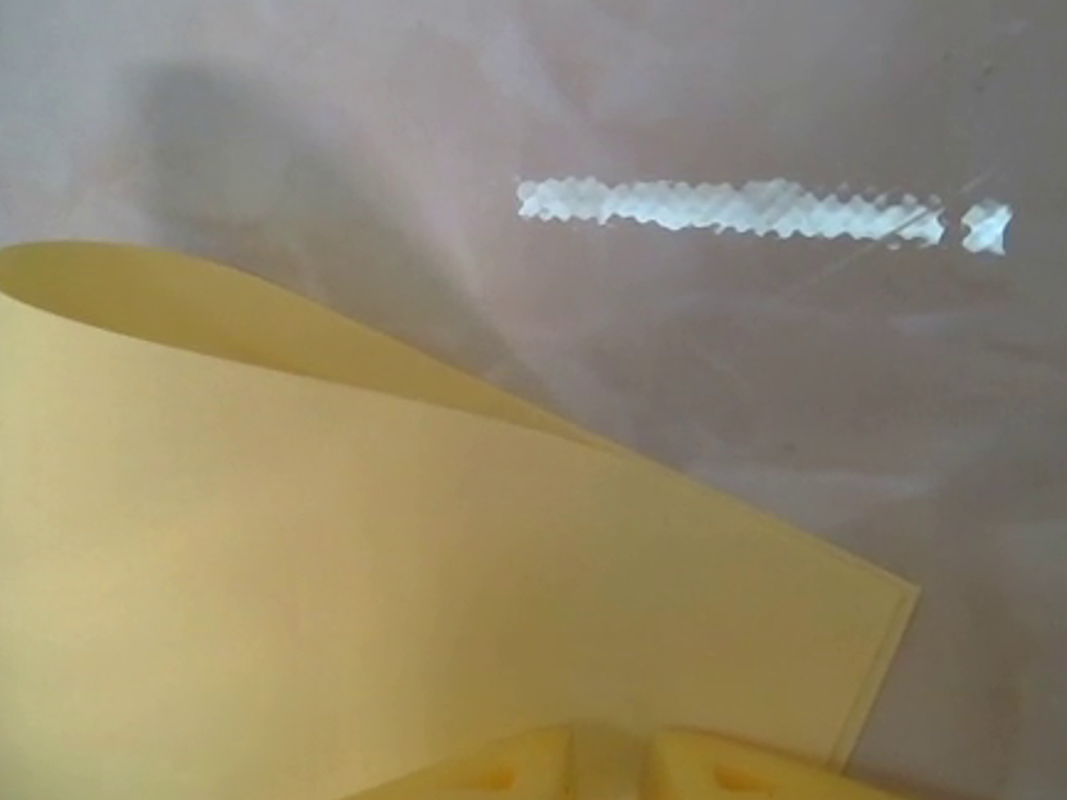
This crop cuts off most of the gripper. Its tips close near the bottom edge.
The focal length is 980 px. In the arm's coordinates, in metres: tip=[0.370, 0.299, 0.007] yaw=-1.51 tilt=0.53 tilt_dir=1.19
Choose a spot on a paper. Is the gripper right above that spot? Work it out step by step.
Paper: at (322, 571)
Going straight down, the gripper lands at: (622, 772)
Error right in the image ~ -0.025 m
Error up in the image ~ 0.021 m
Image right, in the arm's axes = (cos(yaw), sin(yaw)) = (cos(-1.51), sin(-1.51)) = (0.061, -0.998)
Image up, in the arm's axes = (-sin(yaw), cos(yaw)) = (0.998, 0.061)
Move = error right * image right + error up * image up = -0.025 * (0.061, -0.998) + 0.021 * (0.998, 0.061) = (0.019, 0.026) m
Goal = tip + move = (0.370, 0.299) + (0.019, 0.026) = (0.389, 0.325) m
Length of the move = sqrt(0.019**2 + 0.026**2) = 0.032 m
Lined up (within 0.02 m)? 0.032 >= 0.02, so no
